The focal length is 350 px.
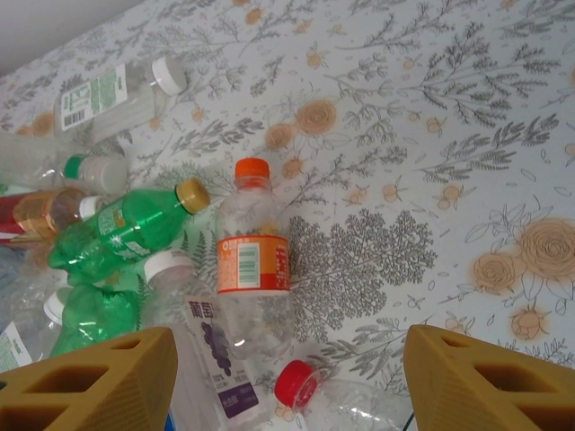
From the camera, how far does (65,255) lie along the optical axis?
0.325 metres

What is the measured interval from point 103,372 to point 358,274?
23.9cm

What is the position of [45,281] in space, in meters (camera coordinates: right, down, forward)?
(-0.268, 0.074, 0.387)

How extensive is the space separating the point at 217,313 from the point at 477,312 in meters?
0.193

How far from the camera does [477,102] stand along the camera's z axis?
0.963 ft

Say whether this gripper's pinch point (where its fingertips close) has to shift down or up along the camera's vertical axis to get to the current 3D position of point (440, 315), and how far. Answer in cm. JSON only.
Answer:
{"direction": "down", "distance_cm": 4.1}

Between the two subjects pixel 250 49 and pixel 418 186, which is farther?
pixel 250 49

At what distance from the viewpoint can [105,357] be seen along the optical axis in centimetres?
7.3

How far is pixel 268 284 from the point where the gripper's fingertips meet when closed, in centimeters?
16.5

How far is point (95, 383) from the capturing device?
0.209 feet

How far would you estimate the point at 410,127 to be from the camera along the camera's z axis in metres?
0.307

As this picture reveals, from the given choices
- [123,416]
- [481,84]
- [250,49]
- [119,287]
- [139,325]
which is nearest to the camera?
[123,416]

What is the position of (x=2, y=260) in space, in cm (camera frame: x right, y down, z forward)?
(-29.7, 4.8, 36.4)

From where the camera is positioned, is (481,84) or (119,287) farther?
(119,287)

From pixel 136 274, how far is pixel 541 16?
0.438 metres

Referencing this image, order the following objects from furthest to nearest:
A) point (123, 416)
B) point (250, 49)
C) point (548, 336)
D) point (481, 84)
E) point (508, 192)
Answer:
point (250, 49)
point (481, 84)
point (508, 192)
point (548, 336)
point (123, 416)

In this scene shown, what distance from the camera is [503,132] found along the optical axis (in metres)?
0.281

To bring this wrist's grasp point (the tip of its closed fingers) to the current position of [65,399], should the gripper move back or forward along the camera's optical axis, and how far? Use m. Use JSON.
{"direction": "back", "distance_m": 0.034}

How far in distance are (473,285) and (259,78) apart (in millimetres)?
285

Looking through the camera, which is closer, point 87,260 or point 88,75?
point 87,260

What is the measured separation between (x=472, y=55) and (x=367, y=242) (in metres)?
0.189

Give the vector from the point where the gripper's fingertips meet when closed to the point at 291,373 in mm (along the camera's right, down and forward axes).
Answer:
(2, 80, 159)

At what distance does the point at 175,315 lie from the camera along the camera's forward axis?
10.47 inches

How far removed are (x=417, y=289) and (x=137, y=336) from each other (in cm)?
23.2

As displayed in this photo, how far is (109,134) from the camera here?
16.44 inches

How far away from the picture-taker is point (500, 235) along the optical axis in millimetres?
262

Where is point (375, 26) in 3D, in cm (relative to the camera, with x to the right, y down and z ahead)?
(8.6, -18.6, 34.7)
